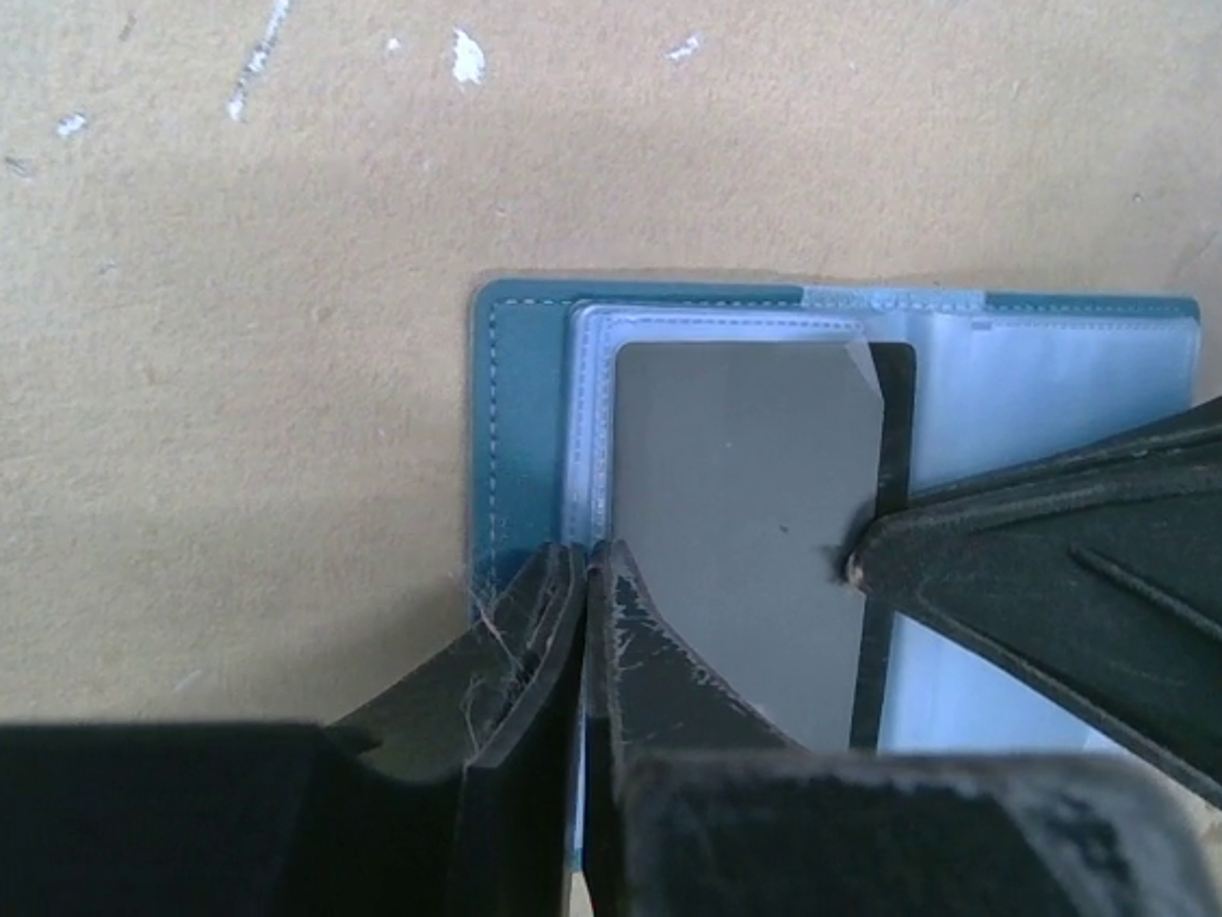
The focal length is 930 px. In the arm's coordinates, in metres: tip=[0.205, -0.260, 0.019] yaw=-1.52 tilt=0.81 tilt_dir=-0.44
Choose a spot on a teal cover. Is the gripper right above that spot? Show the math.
Teal cover: at (523, 419)
Going straight down, the gripper lands at: (562, 546)
Gap right in the image ≈ -0.008 m
Gap up in the image ≈ 0.022 m
Image right, in the arm's axes = (cos(yaw), sin(yaw)) = (cos(-1.52), sin(-1.52)) = (0.051, -0.999)
Image up, in the arm's axes = (-sin(yaw), cos(yaw)) = (0.999, 0.051)
Move = gap right · image right + gap up · image up = -0.008 · (0.051, -0.999) + 0.022 · (0.999, 0.051) = (0.022, 0.009) m
Goal = tip + move = (0.205, -0.260) + (0.022, 0.009) = (0.227, -0.251) m
Distance to move = √(0.022² + 0.009²) = 0.024 m
Lined up (within 0.02 m)? 0.024 ≥ 0.02, so no
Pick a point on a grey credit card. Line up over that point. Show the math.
Grey credit card: at (733, 504)
Going straight down, the gripper lands at: (562, 546)
Gap right in the image ≈ 0.030 m
Gap up in the image ≈ 0.005 m
Image right, in the arm's axes = (cos(yaw), sin(yaw)) = (cos(-1.52), sin(-1.52)) = (0.051, -0.999)
Image up, in the arm's axes = (-sin(yaw), cos(yaw)) = (0.999, 0.051)
Move = gap right · image right + gap up · image up = 0.030 · (0.051, -0.999) + 0.005 · (0.999, 0.051) = (0.007, -0.030) m
Goal = tip + move = (0.205, -0.260) + (0.007, -0.030) = (0.212, -0.290) m
Distance to move = √(0.007² + (-0.030)²) = 0.031 m
Lined up before the move (within 0.02 m)? 0.031 ≥ 0.02, so no
